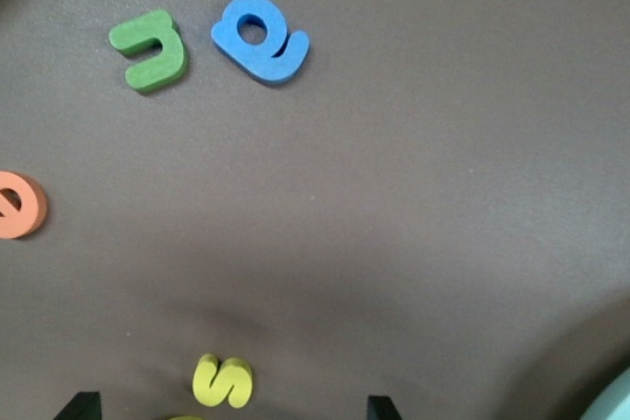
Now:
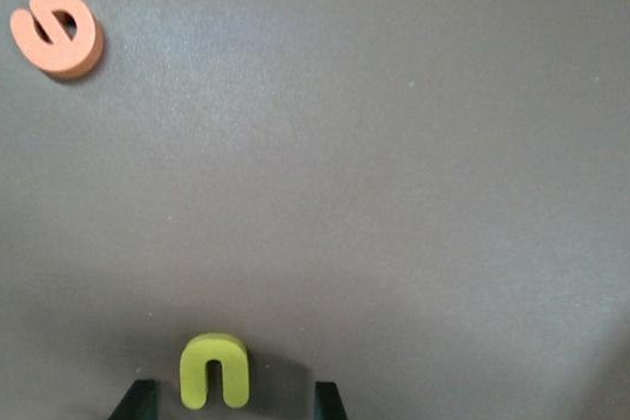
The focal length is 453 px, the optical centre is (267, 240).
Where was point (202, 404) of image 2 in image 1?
out of view
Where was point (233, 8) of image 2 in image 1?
[151, 155]
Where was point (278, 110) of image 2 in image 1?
[203, 234]
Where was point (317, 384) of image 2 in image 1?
on the gripper
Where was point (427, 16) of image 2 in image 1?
[319, 136]
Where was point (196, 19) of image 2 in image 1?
[121, 169]
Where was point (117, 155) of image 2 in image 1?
[76, 291]
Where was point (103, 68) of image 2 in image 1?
[50, 222]
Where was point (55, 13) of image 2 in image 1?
[1, 191]
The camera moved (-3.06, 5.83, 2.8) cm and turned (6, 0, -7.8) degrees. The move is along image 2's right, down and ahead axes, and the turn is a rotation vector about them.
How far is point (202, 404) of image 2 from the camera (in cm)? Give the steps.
Same point in image 1: out of view, so can't triangulate
Depth by eye ≈ 15.3 cm
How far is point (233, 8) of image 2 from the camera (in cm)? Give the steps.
Same point in image 1: (151, 155)
Lens distortion: small
With the camera's turn undone = (151, 155) rotated by (-6, 0, 7.8) degrees = (162, 189)
Shift in y = 189 - 8 = 181 px
Pixels from centre = 189 - 240 = -51 px
Depth = (focal length · move down - pixels from centre · move ahead) / shift = (453 · 5.83 - (-51) · 2.8) / 181 = (2640.99 - (-142.8)) / 181 = 2783.79 / 181 = 15.4 cm
